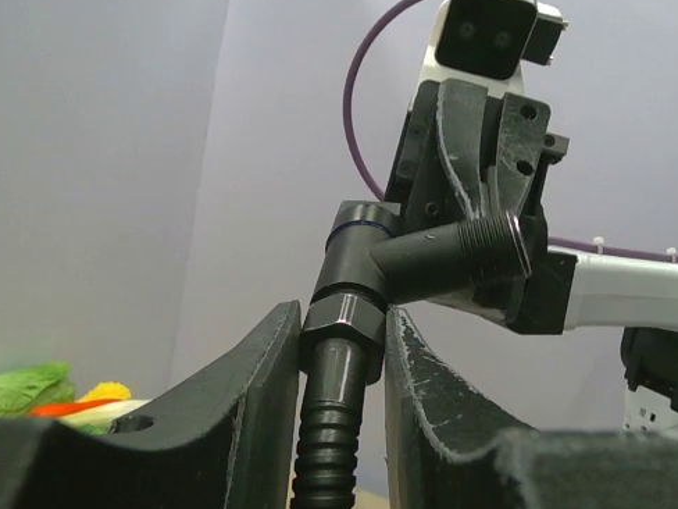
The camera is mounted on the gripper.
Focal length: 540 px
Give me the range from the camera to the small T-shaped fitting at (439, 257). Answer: About 6.2 in.
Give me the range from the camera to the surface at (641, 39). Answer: About 28.3 in.
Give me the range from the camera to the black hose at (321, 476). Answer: About 4.4 in.
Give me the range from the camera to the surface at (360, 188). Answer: About 35.9 in.
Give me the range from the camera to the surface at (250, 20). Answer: About 38.5 in.
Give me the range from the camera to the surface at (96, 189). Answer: About 33.2 in.
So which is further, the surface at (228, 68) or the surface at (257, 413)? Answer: The more distant is the surface at (228, 68).
